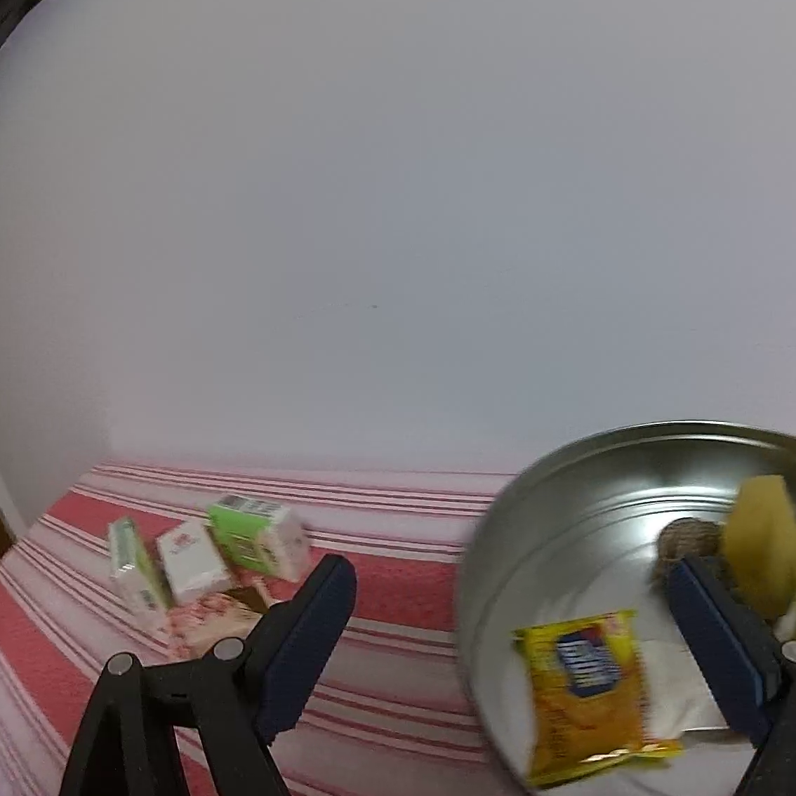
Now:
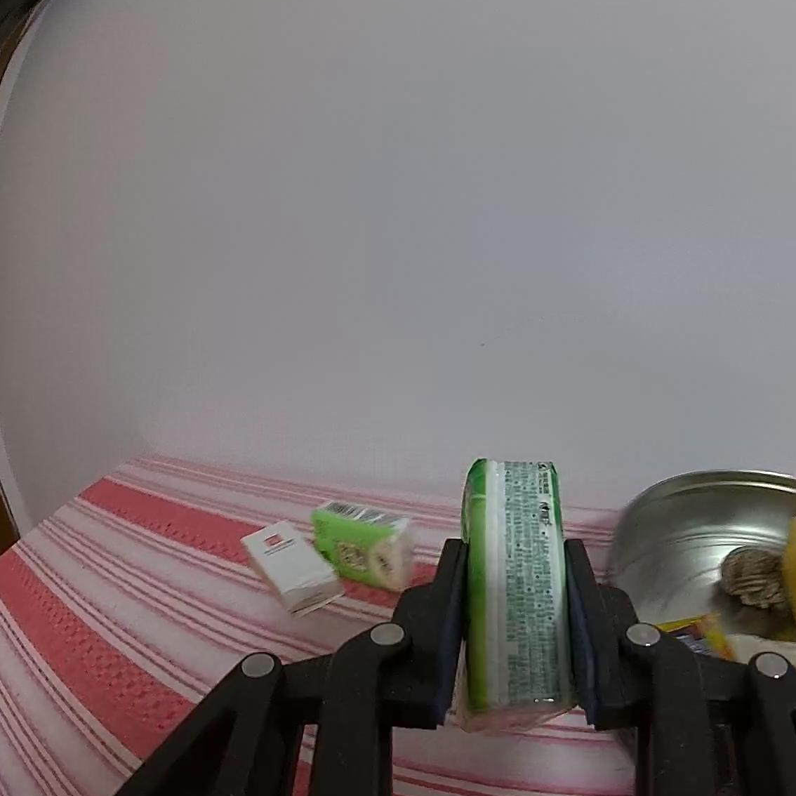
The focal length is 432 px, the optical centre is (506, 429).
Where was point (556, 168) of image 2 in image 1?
[421, 106]
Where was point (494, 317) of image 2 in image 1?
[375, 277]
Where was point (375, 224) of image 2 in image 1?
[252, 203]
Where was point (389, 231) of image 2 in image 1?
[265, 207]
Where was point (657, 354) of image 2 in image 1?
[562, 293]
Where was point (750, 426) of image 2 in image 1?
[691, 369]
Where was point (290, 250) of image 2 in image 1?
[185, 245]
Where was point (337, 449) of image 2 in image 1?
[255, 436]
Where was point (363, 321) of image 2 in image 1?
[255, 303]
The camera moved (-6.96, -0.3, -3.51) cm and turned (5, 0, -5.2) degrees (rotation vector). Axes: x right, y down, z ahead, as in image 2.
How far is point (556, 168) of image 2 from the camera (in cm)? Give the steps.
In image 1: (421, 106)
Lens distortion: too large to triangulate
Depth ≈ 25.8 cm
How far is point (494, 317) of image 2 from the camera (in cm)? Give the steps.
In image 1: (375, 277)
Lens distortion: too large to triangulate
Depth ≈ 30.6 cm
